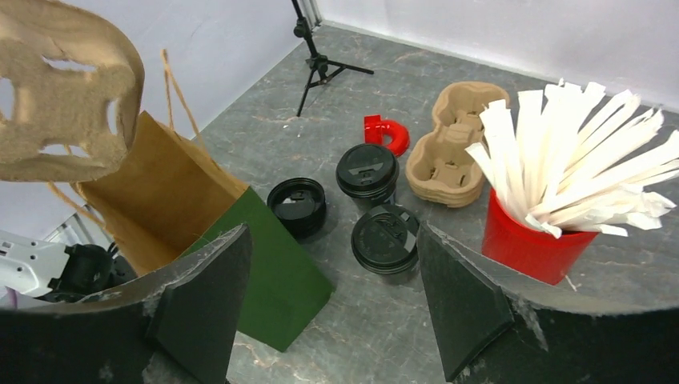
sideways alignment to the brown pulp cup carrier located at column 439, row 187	Right by 13.8 centimeters.
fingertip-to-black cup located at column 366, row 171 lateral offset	Right by 4.1 centimeters.
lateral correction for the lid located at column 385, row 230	Right.
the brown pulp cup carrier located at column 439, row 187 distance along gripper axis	21.7 centimeters.
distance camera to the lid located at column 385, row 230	42.2 centimeters.
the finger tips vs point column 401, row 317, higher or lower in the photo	Higher.
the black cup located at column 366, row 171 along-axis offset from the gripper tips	24.4 centimeters.
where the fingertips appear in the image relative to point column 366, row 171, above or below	Below.
